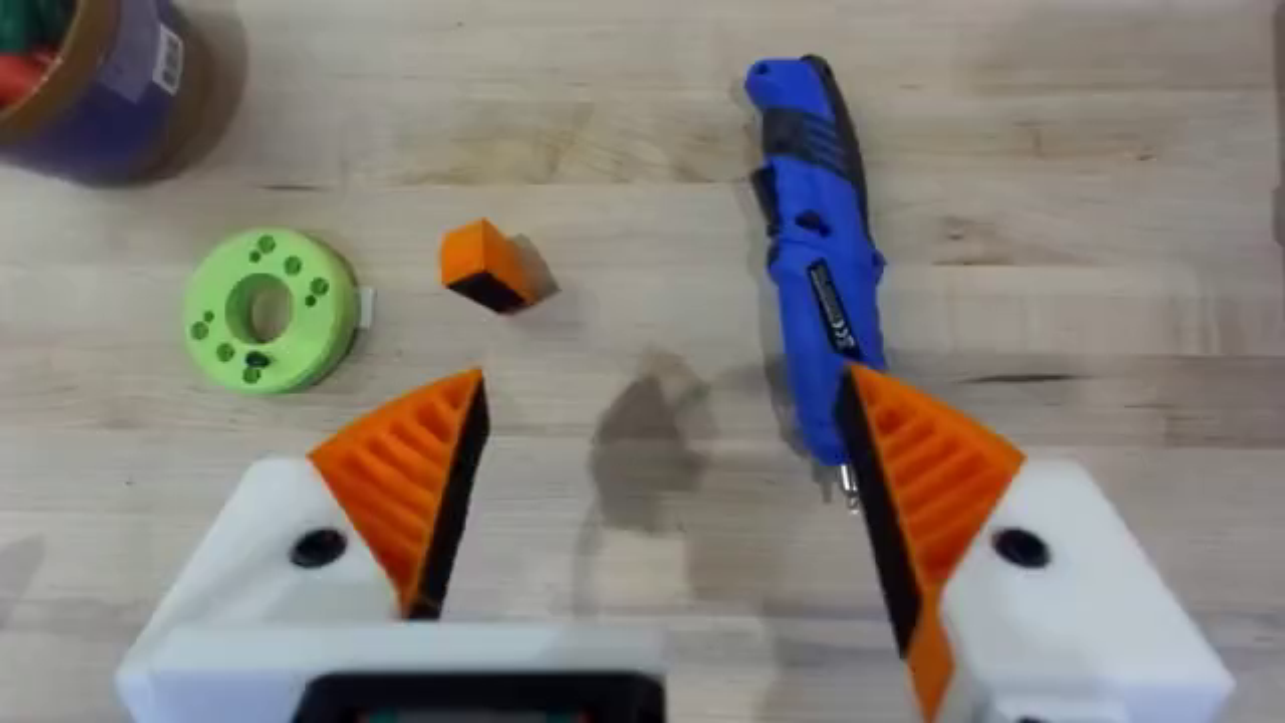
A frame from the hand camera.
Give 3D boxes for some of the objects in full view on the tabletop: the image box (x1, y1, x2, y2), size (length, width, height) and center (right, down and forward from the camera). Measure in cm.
orange cube: [440, 219, 536, 313], [3.3, 2.6, 8.4], [-7.2, -4.3, 35.8] cm
green plastic ring: [183, 229, 359, 394], [9.2, 8.3, 2.4], [-19.7, -2.6, 39.6] cm

